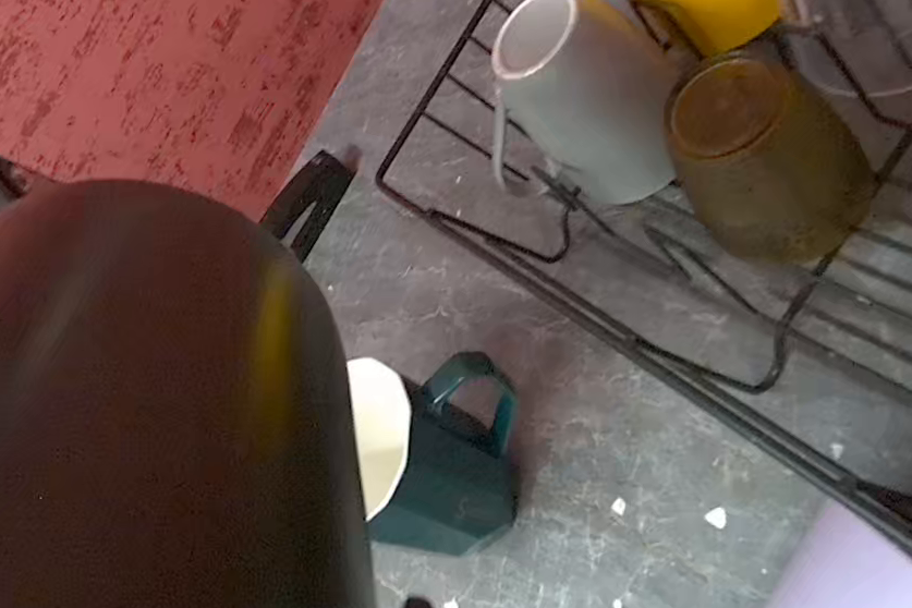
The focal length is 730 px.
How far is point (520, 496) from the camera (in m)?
0.42
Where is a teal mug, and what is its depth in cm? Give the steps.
Position in the image: (432, 457)
Opposite edges: (431, 376), (443, 552)
Span in the image = √((443 - 431)² + (552 - 376)²) = 176 px
Actual span ≈ 8.8 cm
Depth = focal length × actual span / span in the image = 730 × 8.8 / 176 = 36.5 cm
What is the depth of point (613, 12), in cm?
37.2
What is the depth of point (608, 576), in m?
0.37
